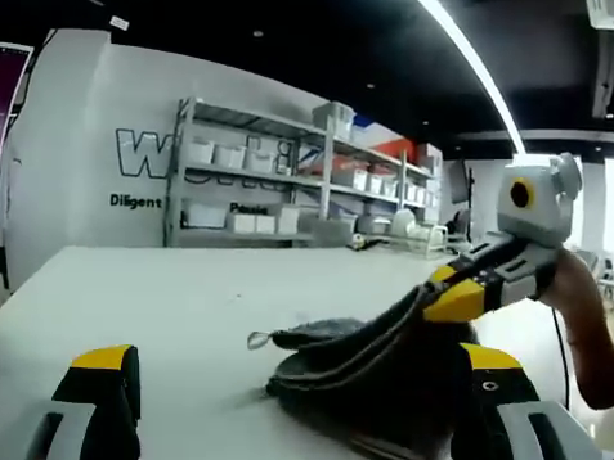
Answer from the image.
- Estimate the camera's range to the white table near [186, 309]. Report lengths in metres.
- ~0.42 m
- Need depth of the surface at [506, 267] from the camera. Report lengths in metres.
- ~0.18 m
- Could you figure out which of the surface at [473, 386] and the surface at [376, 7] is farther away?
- The surface at [376, 7]
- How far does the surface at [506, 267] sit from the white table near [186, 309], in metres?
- ~0.46 m
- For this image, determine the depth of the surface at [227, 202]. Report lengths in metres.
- ~2.87 m
